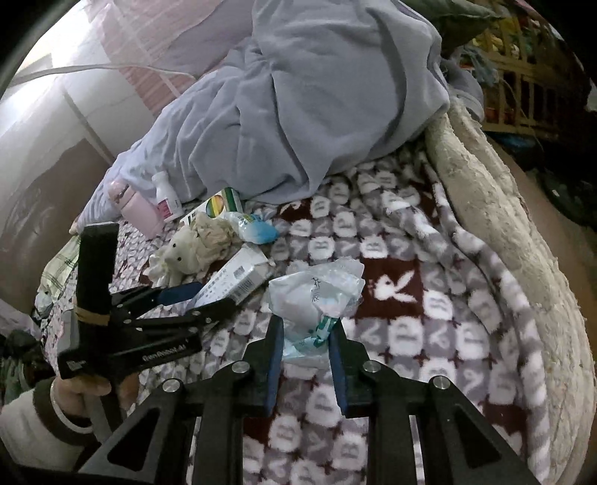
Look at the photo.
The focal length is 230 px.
Q: Taking depth into account, what's the distance between point <205, 240> and point <391, 83> in cm? No need to be exact. Don't use digits.
A: twenty-six centimetres
Q: Estimate depth: point <391, 83>. Answer in cm. No need to be exact. Don't use digits.
A: fifteen centimetres
Q: What's the z-distance of point <278, 257> from the camera in cm? No need to be exact. Don't use digits.
A: twenty-four centimetres
